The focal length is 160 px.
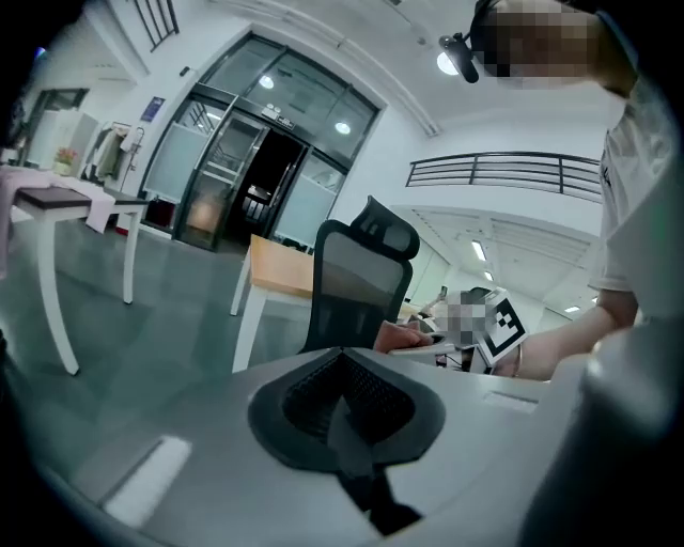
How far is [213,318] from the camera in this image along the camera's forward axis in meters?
1.080

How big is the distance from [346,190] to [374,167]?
0.856 meters

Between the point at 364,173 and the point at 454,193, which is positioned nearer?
the point at 454,193

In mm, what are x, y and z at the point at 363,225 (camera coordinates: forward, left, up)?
(520, -74, 147)

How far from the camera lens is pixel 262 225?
2770mm

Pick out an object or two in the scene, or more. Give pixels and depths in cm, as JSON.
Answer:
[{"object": "chair", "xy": [361, 279], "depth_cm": 57.3}, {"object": "cloth", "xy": [404, 338], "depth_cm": 22.3}]

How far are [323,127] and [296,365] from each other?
3.777 m

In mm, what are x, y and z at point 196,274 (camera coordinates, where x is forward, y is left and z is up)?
(1508, 1673, -39)

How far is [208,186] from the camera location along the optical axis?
6.614 feet

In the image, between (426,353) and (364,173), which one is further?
(364,173)

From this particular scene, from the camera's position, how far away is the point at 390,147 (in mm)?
2998

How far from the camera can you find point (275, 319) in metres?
1.523

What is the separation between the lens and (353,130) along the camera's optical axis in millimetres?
2848

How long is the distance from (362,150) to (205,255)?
345.8 centimetres

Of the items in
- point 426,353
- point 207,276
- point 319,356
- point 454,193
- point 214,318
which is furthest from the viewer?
point 454,193

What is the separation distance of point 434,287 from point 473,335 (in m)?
6.151

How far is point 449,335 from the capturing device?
0.677 feet

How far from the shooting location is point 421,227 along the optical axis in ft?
13.615
